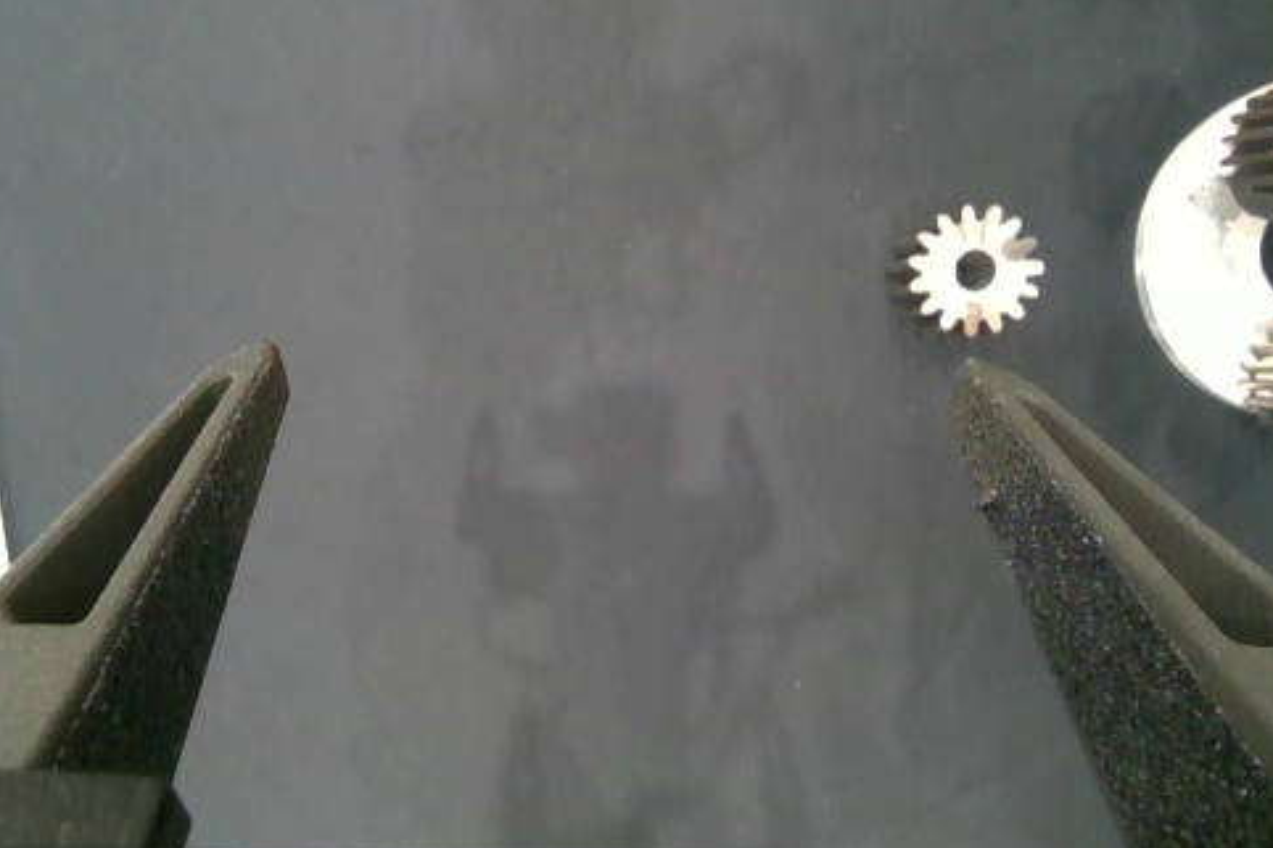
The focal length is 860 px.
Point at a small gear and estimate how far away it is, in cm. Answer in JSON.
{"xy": [973, 262], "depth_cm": 34.9}
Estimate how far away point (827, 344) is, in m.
0.368
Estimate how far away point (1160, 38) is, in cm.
35.0
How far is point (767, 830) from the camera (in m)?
0.382
